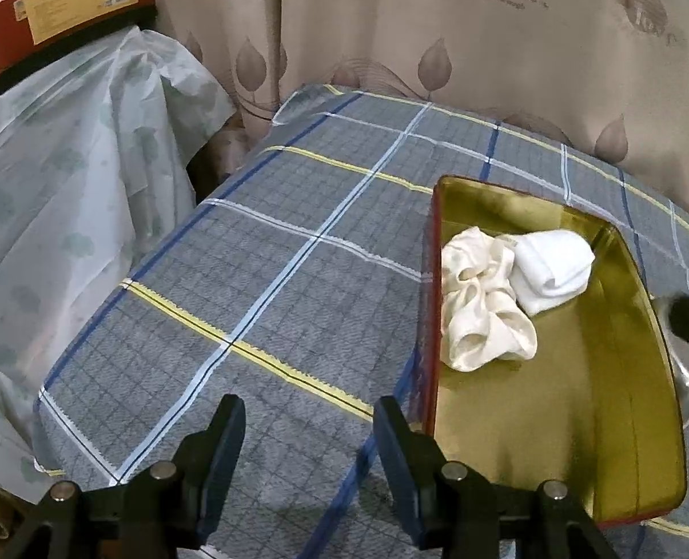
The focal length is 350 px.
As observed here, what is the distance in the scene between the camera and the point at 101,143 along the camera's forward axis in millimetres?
481

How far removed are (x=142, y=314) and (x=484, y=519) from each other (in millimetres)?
234

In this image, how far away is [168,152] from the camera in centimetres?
63.4

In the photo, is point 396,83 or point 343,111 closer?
point 343,111

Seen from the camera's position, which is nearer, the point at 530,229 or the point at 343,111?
the point at 530,229

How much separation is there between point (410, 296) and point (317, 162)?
0.185 m

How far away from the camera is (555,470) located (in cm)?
16.0

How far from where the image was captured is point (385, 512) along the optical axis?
5.74 inches

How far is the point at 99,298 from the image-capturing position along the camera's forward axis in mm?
533

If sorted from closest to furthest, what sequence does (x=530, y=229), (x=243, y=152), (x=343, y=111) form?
(x=530, y=229) → (x=343, y=111) → (x=243, y=152)

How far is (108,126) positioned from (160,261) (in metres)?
0.443

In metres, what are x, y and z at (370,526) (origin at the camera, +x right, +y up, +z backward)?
(0.016, -0.119, -0.140)

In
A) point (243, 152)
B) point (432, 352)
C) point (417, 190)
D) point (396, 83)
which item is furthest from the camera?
point (243, 152)

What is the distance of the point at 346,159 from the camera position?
35.3 centimetres

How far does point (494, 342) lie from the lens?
0.184 meters

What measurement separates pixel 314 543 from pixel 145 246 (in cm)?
70.0

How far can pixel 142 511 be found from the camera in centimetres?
5.2

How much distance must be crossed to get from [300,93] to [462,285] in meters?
0.415

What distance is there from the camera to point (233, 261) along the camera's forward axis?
251 mm

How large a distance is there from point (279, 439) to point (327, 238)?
15.6 cm

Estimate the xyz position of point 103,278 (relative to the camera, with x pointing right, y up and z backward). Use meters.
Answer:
(-0.441, 0.009, -0.536)

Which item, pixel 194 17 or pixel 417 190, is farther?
pixel 194 17

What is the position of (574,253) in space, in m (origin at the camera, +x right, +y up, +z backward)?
(0.179, 0.023, -0.229)
